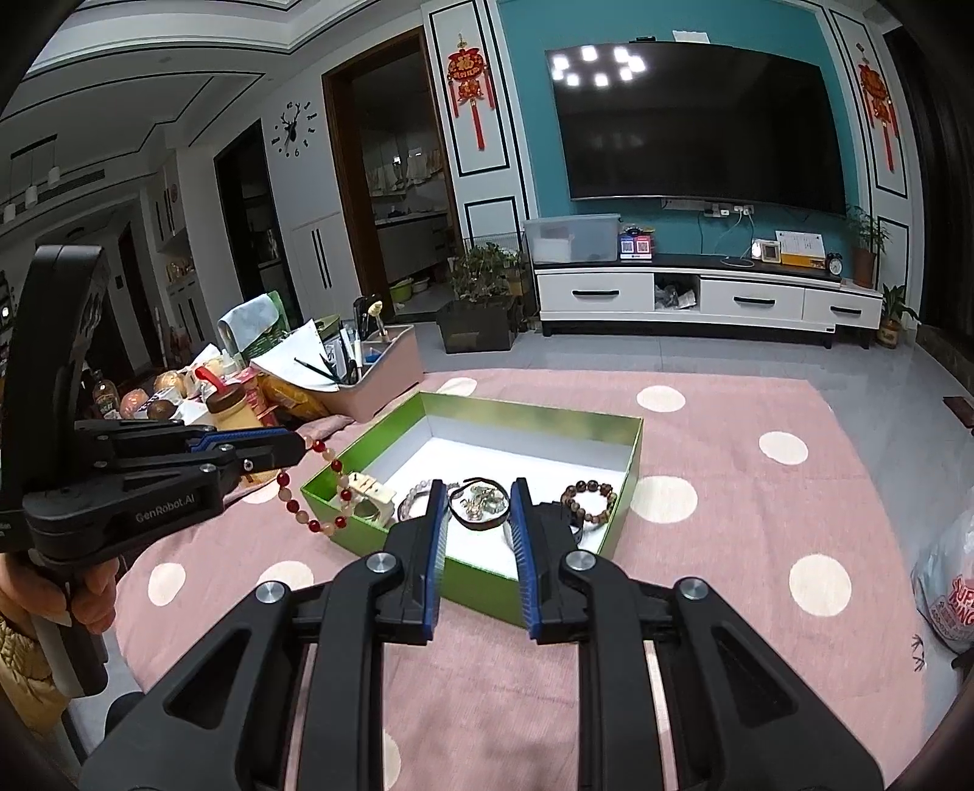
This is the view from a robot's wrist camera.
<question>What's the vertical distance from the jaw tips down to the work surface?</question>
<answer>18.4 centimetres</answer>
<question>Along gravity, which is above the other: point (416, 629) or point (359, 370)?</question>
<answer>Point (416, 629)</answer>
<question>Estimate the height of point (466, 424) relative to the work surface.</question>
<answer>3.2 centimetres</answer>
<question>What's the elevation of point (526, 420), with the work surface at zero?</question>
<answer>5.2 centimetres</answer>
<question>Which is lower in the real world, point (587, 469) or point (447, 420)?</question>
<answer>Point (587, 469)</answer>
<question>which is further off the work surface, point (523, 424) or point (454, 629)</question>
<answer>Point (523, 424)</answer>
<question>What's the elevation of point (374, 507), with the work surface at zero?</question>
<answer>3.9 centimetres</answer>
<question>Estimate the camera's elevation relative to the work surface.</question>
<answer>27.7 centimetres</answer>
